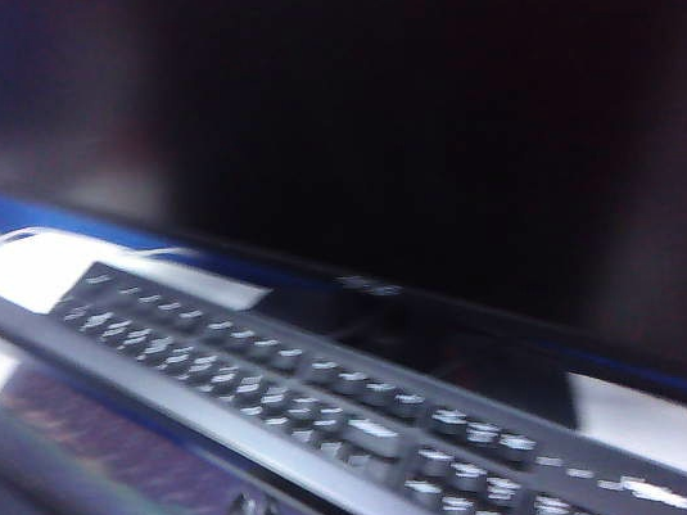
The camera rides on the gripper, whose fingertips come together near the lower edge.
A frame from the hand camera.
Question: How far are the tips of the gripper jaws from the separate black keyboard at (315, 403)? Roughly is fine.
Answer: 28 centimeters

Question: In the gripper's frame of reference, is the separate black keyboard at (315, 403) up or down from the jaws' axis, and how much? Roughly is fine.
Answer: down 18 centimeters

